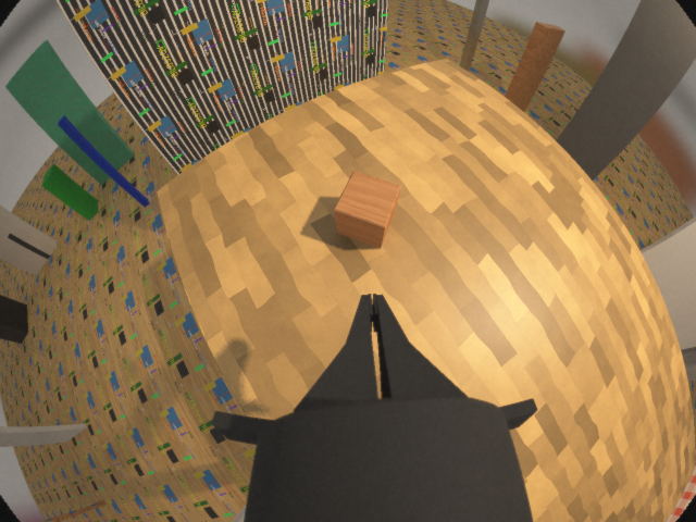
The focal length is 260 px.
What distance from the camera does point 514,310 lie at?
0.893ft

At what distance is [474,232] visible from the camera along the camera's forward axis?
31.0 cm

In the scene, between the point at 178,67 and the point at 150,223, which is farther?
the point at 150,223

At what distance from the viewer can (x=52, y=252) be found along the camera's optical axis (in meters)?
1.254

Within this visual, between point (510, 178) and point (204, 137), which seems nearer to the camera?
point (510, 178)

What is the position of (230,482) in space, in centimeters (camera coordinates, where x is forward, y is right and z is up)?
(79.0, -53.3, -100.0)

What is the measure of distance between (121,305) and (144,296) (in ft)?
0.695

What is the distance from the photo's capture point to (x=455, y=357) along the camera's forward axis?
0.849ft

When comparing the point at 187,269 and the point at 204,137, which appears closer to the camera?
the point at 187,269

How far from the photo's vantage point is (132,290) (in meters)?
1.115

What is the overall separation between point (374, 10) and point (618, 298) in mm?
867

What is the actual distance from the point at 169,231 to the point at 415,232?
0.353 meters

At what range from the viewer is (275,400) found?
9.80 inches

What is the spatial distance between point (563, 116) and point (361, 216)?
2685 mm

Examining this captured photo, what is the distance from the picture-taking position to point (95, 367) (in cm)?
95.3

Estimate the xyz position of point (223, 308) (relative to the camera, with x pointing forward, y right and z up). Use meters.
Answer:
(0.286, -0.150, -0.057)

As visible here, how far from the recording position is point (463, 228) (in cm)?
31.2

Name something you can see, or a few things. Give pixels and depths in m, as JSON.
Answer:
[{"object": "cube", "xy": [367, 209], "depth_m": 0.261}]
